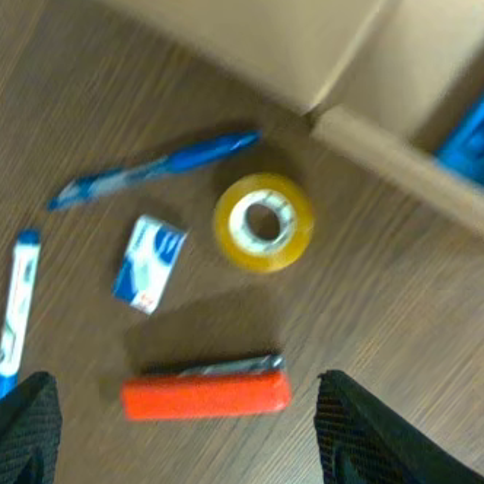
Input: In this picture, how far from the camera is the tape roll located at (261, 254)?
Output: 27.3 centimeters
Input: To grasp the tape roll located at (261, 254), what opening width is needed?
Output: 5.7 centimeters
